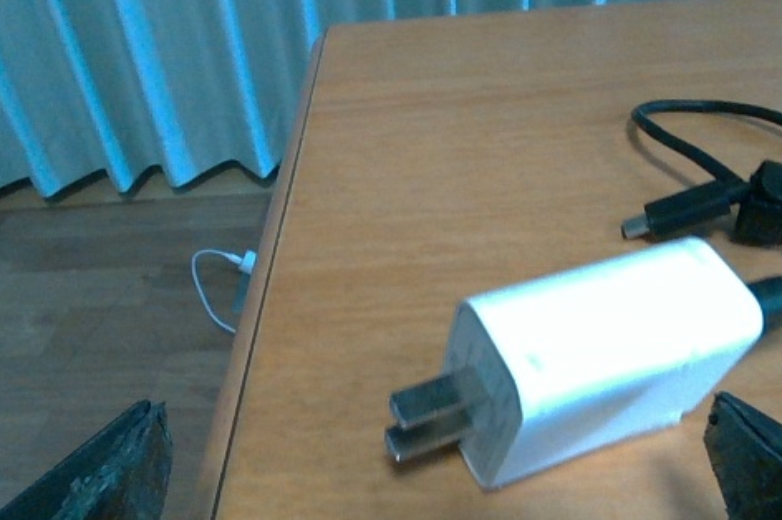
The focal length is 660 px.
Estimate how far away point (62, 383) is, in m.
0.923
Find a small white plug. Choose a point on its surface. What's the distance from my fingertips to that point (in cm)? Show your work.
Where the fingertips would meet: at (422, 432), depth ≈ 10.2 cm
Small white plug: at (569, 363), depth ≈ 10.5 cm
Forward = object depth - fingertip depth = 10.5 - 10.2 = 0.3 cm
Right of the fingertips ≈ 2.4 cm
Down from the fingertips ≈ -1.0 cm
Straight-line distance = √(forward² + right² + down²) = √(0.3² + 2.4² + (-1.0)²) = 2.6 cm
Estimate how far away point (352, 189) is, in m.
0.229
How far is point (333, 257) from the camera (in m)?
0.195
